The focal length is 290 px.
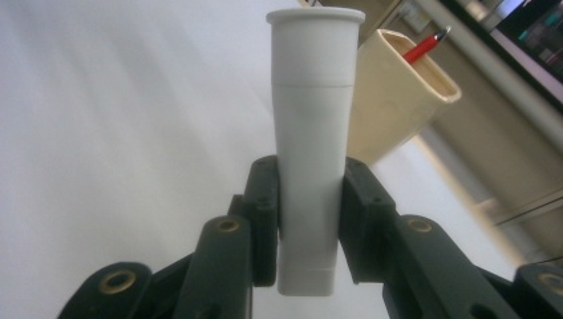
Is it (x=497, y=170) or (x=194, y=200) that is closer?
(x=194, y=200)

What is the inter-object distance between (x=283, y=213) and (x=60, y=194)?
0.414 ft

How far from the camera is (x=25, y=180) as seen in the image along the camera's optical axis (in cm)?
14.1

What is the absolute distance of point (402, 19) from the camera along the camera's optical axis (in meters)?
1.428

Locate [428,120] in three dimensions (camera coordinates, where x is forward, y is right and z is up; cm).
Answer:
(23.5, 12.0, 3.2)

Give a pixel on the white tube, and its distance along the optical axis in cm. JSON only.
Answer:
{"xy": [312, 133], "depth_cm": 8.0}

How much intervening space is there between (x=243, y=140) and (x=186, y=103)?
0.177 feet

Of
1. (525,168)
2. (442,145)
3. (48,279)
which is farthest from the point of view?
(442,145)

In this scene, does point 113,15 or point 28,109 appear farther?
point 113,15

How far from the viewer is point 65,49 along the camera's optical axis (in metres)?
0.198

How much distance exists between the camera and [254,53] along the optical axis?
1.090 ft

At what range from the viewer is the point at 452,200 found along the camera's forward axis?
15.38 inches

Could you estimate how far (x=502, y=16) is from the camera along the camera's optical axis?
1284 millimetres

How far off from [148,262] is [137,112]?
4.12 inches

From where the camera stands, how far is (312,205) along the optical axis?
8.6 centimetres

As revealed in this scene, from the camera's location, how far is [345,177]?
86 mm

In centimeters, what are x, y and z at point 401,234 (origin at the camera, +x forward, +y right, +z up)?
(6.6, 2.8, -1.7)

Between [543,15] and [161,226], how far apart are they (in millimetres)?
1625
